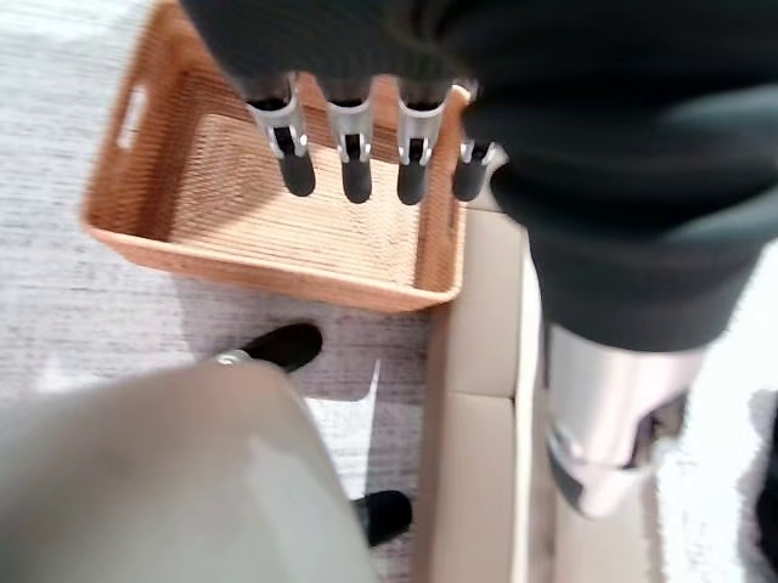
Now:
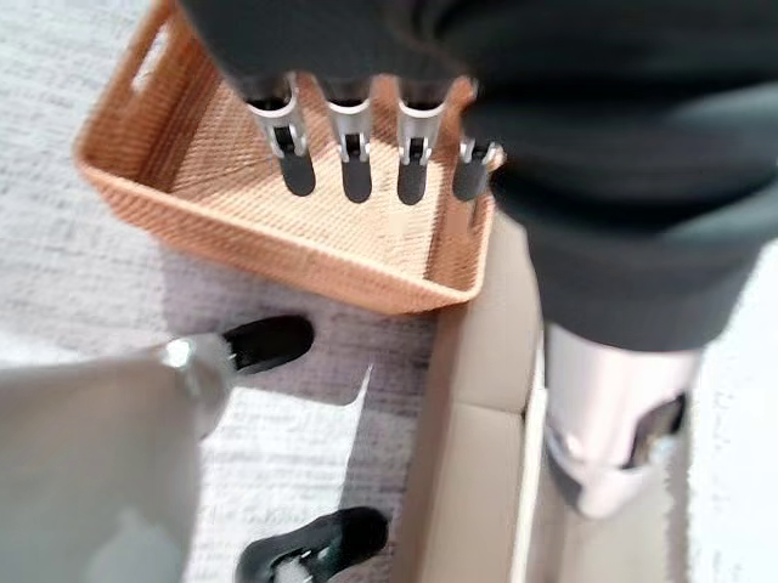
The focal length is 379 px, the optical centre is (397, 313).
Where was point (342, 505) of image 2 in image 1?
[367, 490]
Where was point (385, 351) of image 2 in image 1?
[391, 347]
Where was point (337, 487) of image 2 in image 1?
[361, 474]
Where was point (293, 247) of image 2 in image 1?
[283, 271]
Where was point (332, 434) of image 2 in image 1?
[350, 427]
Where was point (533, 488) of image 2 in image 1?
[526, 465]
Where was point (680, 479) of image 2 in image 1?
hidden
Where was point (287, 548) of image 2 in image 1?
hidden
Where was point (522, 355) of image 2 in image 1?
[508, 343]
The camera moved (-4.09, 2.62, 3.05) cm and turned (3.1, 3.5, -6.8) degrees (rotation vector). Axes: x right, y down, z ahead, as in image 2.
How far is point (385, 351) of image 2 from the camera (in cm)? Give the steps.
Match in image 1: (391, 347)
Lens distortion: small
Without the rotation = (391, 347) rotated by (-3.1, -3.5, 6.8) degrees = (362, 366)
Parallax in x = 362 - 385 = -23 px
Pixels from centre = 362 - 397 = -35 px
Depth = (focal length * move right - pixels from centre * move ahead) / parallax = (379 * (-4.09) - (-35) * 3.05) / (-23) = (-1550.11 - (-106.75)) / (-23) = -1443.36 / (-23) = 62.8 cm
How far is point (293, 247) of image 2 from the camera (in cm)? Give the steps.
Match in image 1: (283, 271)
Lens distortion: small
Without the rotation = (283, 271) rotated by (-3.1, -3.5, 6.8) degrees = (263, 276)
Parallax in x = 263 - 293 = -30 px
Pixels from centre = 263 - 397 = -134 px
Depth = (focal length * move right - pixels from centre * move ahead) / parallax = (379 * (-4.09) - (-134) * 3.05) / (-30) = (-1550.11 - (-408.7)) / (-30) = -1141.41 / (-30) = 38.0 cm
